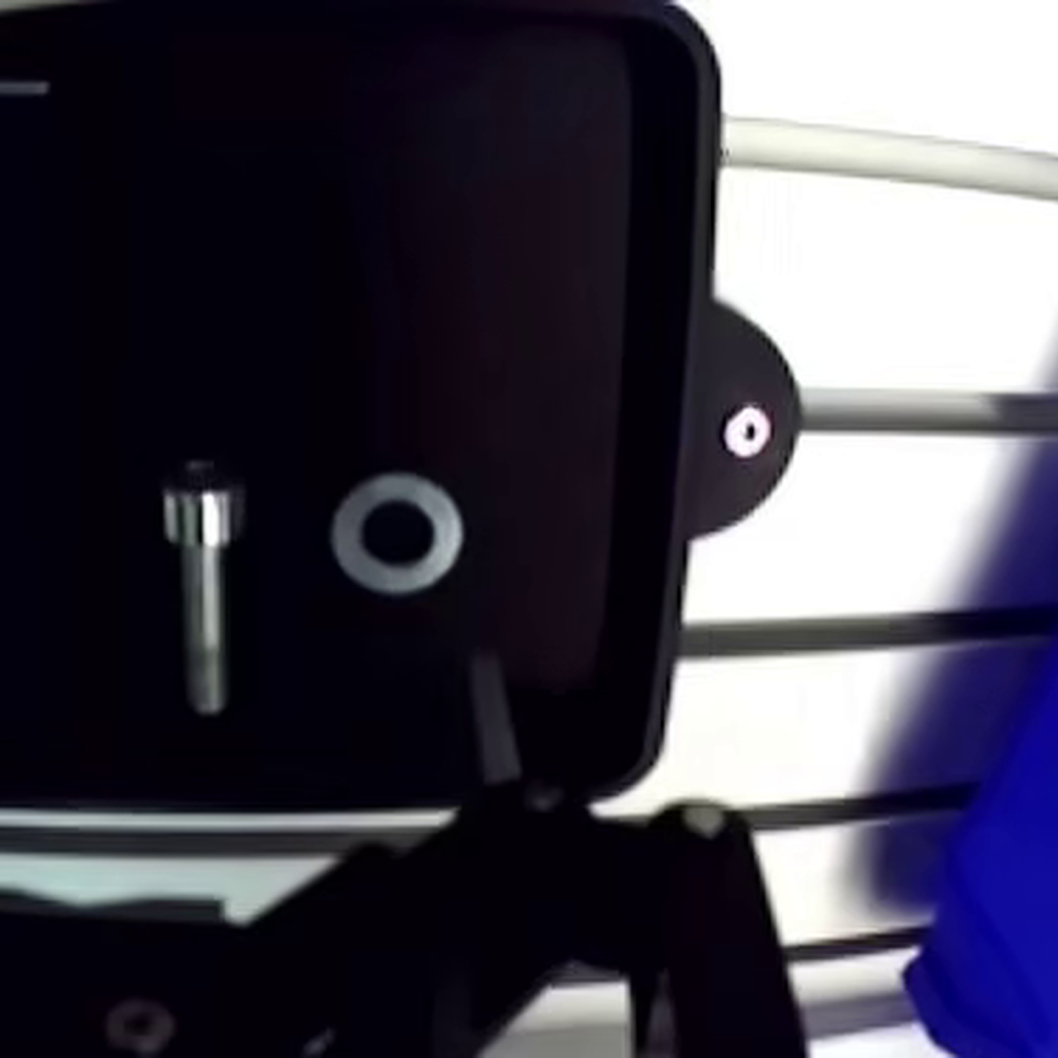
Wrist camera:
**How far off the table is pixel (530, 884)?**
0.097 m

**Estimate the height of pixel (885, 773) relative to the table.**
0.000 m

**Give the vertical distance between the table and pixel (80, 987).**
0.123 m

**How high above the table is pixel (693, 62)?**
0.017 m

